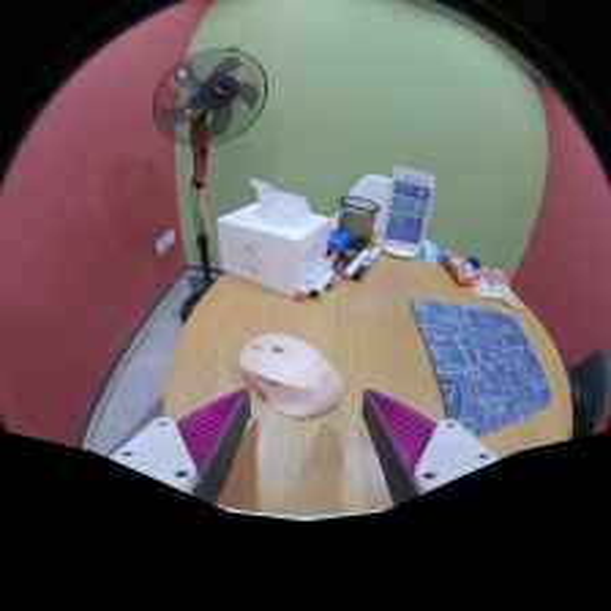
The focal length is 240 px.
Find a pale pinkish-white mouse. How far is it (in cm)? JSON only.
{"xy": [287, 375], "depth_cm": 20.5}
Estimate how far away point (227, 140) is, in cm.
71.4
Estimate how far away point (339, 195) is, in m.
1.166
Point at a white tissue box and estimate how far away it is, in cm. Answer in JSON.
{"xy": [274, 238], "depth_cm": 30.7}
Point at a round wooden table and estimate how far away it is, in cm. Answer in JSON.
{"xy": [328, 315], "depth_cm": 33.2}
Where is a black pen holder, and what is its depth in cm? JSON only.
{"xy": [358, 216], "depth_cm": 44.9}
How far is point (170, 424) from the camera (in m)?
0.093
